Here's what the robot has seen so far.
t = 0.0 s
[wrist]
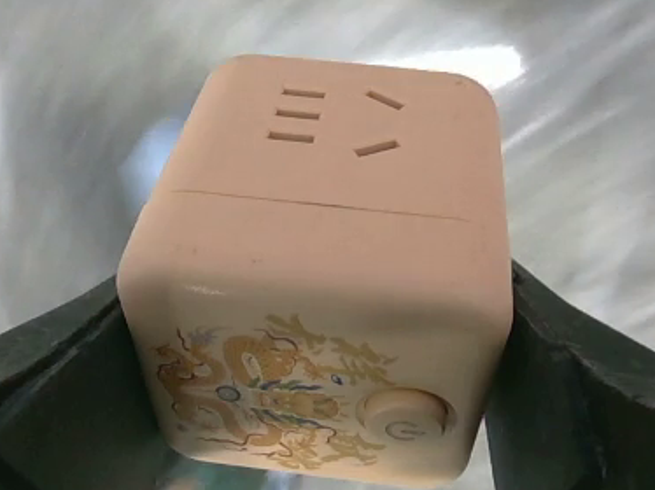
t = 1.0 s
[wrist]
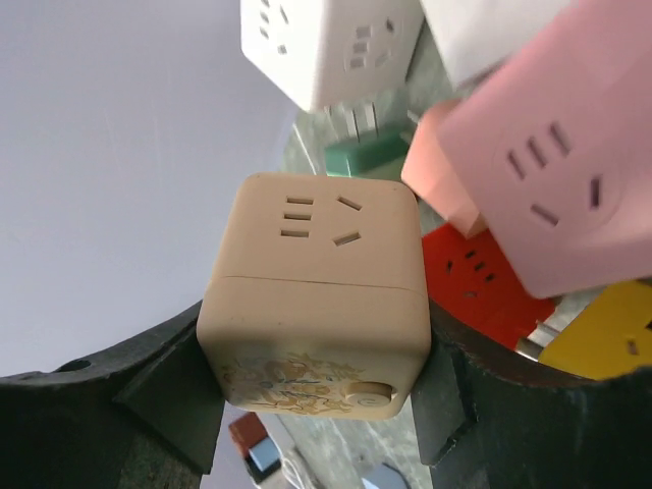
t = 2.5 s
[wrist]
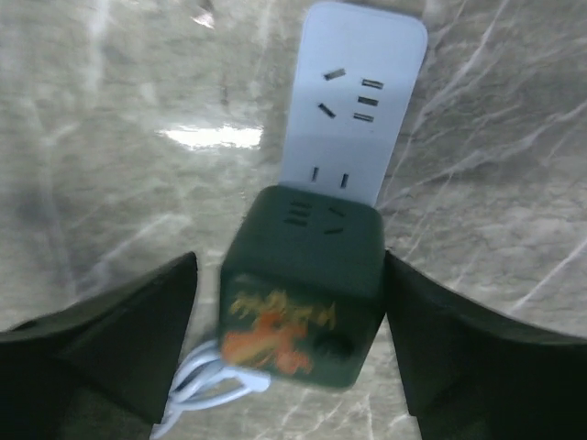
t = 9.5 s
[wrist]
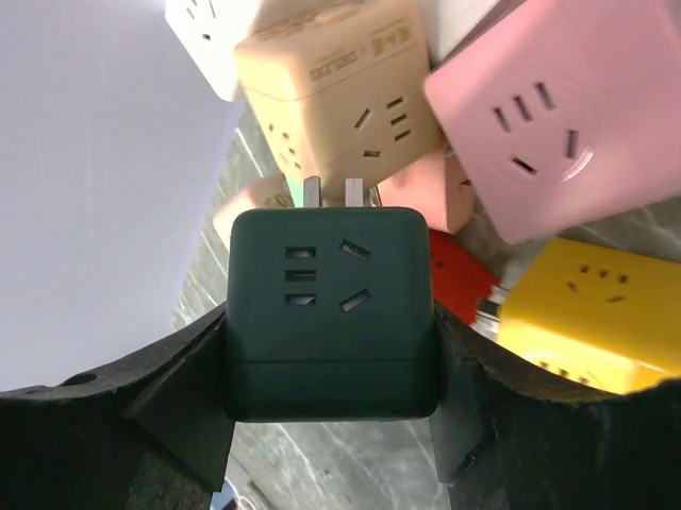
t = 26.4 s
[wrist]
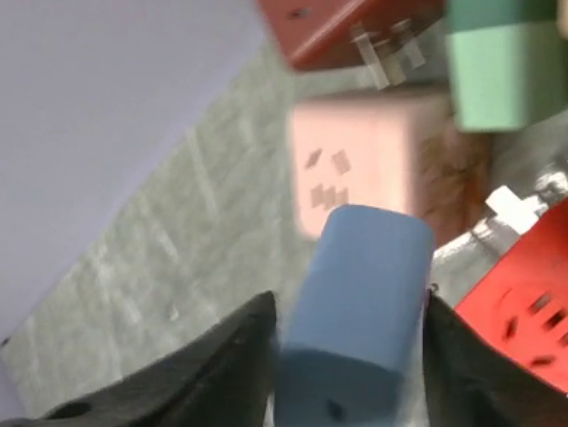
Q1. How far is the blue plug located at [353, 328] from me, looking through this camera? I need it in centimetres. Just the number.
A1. 11.9

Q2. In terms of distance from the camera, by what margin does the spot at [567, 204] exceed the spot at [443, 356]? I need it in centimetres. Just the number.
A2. 5.4

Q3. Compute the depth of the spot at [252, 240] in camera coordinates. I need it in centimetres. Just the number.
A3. 35.3

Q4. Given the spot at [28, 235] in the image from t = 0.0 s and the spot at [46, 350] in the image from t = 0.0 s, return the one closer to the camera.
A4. spot at [46, 350] in the image from t = 0.0 s

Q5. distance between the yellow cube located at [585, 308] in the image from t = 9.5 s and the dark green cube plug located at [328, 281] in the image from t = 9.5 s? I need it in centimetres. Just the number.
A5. 8.9

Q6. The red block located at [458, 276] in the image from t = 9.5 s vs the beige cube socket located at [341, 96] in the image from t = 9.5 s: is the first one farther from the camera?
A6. Yes

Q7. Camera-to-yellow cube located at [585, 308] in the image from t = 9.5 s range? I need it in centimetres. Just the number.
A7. 13.8

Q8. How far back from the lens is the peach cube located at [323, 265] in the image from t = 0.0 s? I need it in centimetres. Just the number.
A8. 9.9

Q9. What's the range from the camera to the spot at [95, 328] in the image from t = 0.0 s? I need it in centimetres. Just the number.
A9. 10.1

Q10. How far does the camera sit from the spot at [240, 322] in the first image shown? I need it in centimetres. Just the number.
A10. 10.2

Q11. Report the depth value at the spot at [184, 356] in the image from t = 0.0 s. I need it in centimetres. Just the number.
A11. 11.0

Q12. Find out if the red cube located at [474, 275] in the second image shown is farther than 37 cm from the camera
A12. No

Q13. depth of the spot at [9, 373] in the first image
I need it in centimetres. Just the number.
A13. 8.2

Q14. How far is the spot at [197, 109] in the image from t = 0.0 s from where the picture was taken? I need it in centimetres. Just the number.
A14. 12.4

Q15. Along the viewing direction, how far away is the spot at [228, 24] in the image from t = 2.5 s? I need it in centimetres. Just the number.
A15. 15.3

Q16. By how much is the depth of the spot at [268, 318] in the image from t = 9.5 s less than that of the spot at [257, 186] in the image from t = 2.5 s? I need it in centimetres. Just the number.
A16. 8.7

